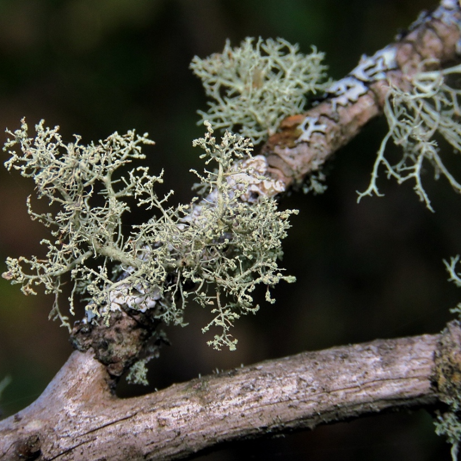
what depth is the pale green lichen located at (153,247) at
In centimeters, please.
9.2

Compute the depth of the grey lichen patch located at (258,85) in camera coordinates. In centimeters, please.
11.1

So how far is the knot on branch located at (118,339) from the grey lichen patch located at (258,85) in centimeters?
4.8

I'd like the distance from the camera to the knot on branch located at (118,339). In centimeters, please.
9.4

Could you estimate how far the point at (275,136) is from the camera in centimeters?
10.6

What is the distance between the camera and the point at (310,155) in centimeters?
10.3

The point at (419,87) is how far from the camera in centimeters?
10.7

